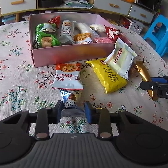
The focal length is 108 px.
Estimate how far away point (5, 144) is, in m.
0.044
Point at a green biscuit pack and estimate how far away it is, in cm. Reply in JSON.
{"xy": [45, 35], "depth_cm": 20.5}
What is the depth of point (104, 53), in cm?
24.5
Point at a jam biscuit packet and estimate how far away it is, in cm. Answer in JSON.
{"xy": [67, 77], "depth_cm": 18.5}
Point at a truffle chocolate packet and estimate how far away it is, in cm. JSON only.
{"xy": [71, 103], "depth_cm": 14.7}
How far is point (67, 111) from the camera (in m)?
0.143
